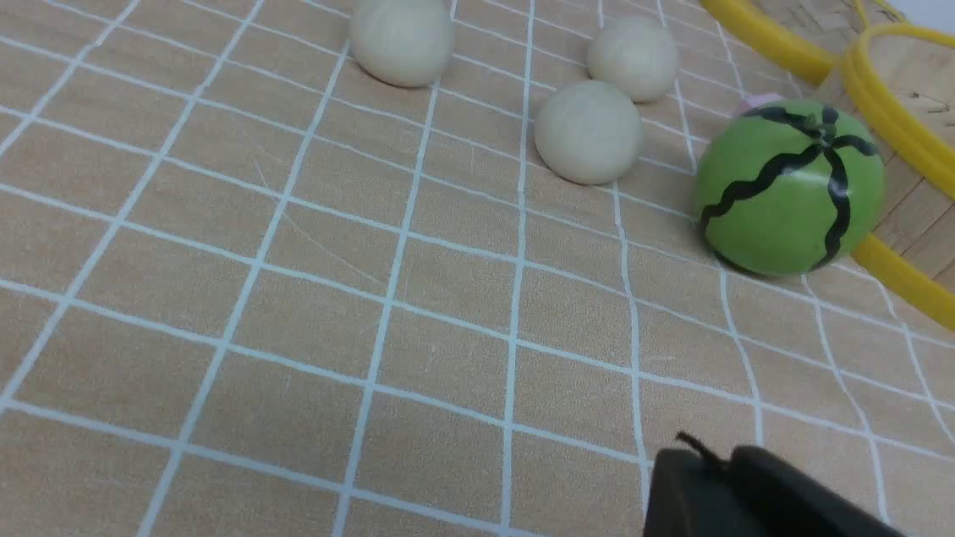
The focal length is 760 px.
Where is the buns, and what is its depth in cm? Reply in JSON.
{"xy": [401, 38], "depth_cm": 34.7}
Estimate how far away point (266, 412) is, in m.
0.228
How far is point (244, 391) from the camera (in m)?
0.230
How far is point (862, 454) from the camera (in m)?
0.291
